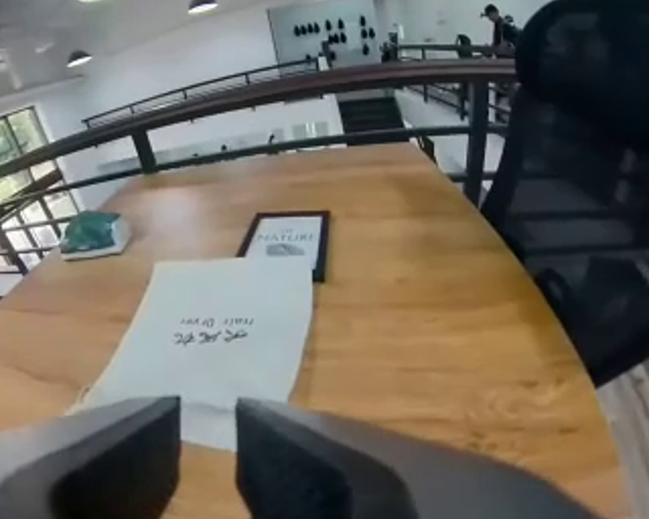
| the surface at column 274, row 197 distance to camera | 28.0in. |
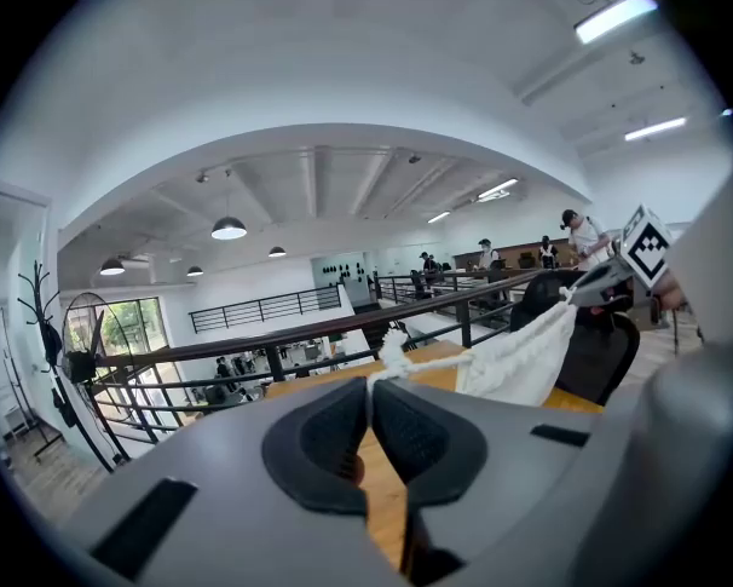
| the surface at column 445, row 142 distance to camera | 43.1in. |
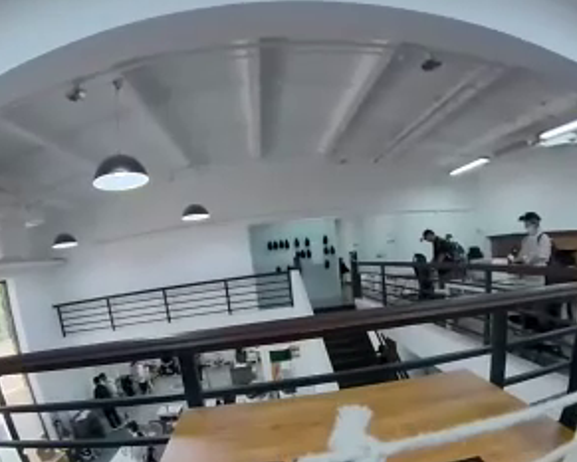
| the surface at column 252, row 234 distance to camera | 254.6in. |
